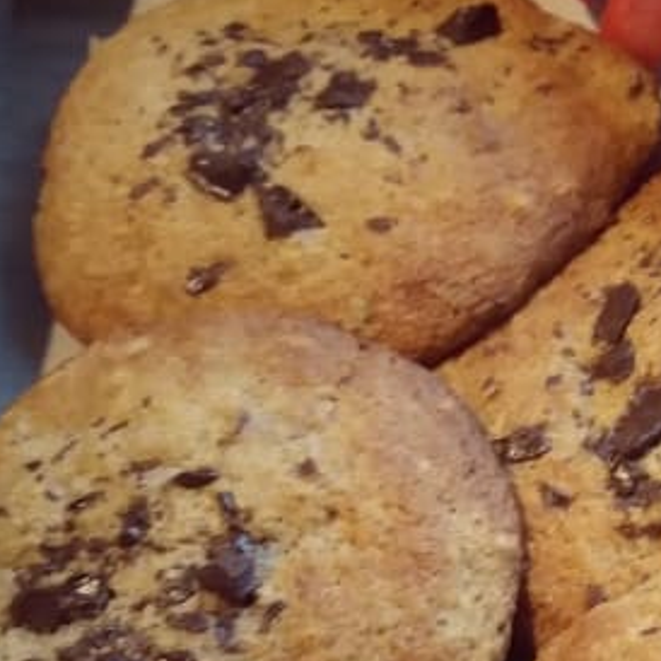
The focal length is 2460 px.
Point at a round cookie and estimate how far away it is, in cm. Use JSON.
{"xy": [336, 155], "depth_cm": 34.7}
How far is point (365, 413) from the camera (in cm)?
32.4
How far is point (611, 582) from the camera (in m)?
0.326
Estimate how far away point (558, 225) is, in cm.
35.0
